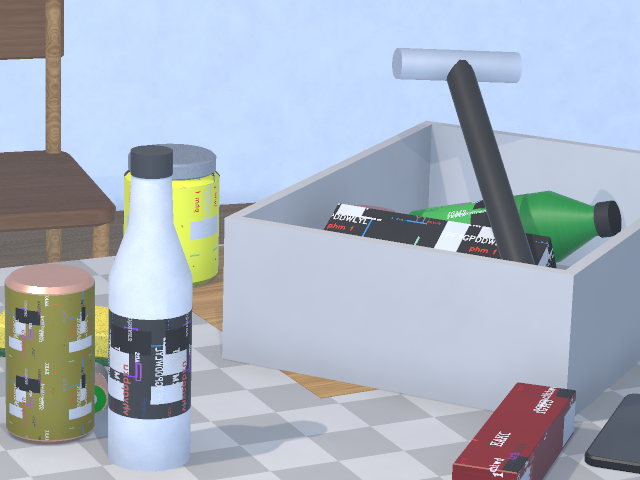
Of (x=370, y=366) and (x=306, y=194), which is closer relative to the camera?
(x=370, y=366)

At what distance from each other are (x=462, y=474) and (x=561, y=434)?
143mm

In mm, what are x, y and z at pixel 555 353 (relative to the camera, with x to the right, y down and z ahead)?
(180, 87, 1820)

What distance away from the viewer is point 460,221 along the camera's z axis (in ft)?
6.66

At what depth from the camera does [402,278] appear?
6.114ft

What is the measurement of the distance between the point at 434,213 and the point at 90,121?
3592 mm

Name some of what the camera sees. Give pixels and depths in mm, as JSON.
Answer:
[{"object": "bottle", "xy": [150, 326], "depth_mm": 1686}, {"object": "hammer", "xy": [476, 128], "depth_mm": 1995}]

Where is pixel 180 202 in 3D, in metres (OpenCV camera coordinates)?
(-0.123, -0.033, 2.108)

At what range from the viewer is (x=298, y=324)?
1916 mm

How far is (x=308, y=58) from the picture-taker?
5.70 m

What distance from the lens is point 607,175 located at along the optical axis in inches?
86.10

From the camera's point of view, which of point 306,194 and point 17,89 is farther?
point 17,89

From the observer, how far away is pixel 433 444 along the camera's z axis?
1.78 meters

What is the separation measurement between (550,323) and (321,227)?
315 millimetres

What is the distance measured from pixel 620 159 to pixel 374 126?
3636 millimetres

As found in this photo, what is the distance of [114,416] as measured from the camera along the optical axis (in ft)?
5.64

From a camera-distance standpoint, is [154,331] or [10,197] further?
[10,197]

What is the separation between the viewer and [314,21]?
5.68 meters
